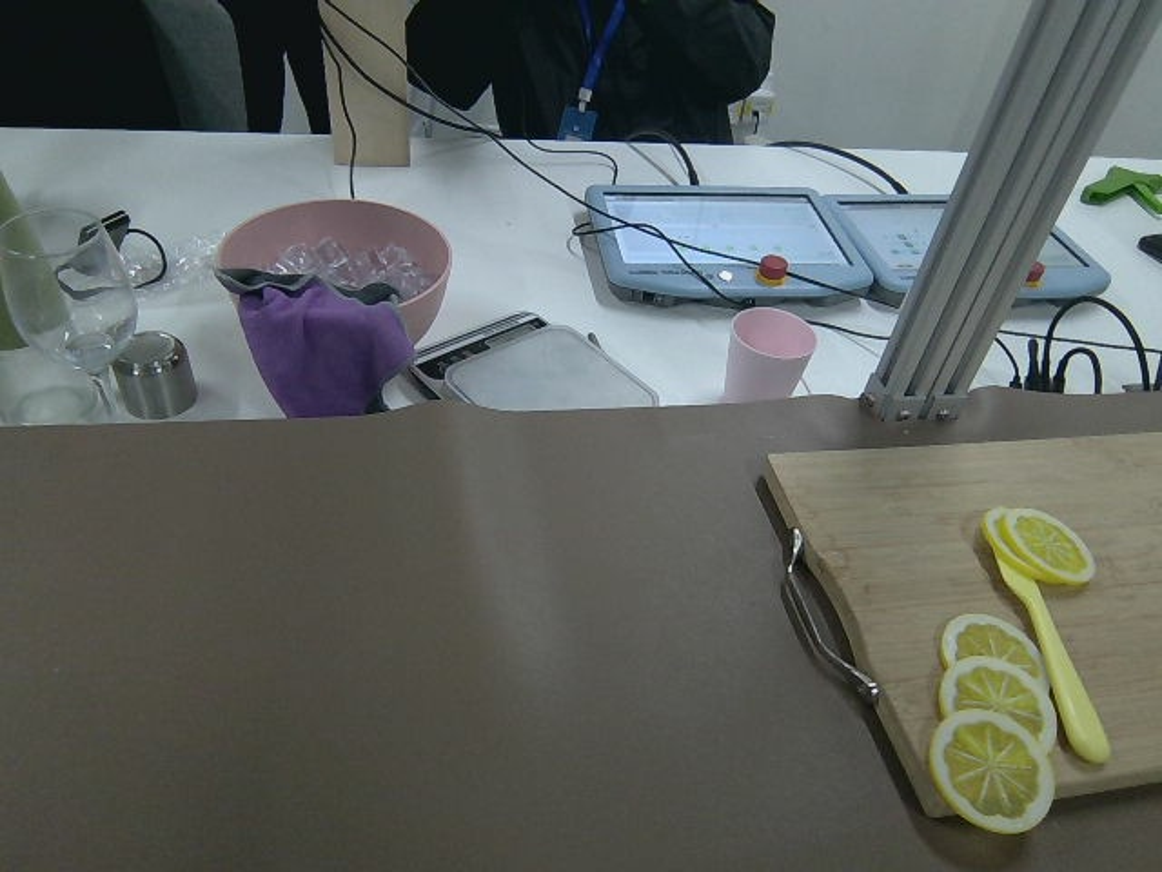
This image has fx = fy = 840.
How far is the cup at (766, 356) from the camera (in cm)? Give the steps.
Real size ≈ 6.6 cm
Edge pixels: (729, 353), (807, 361)
Size in the image = √((807 - 729)² + (361 - 353)²) = 78 px
Distance = focal length × real size / size in the image = 840 × 6.6 / 78 = 71.1 cm
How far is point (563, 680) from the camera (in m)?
0.440
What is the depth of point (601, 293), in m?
0.906
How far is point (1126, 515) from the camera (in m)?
0.554
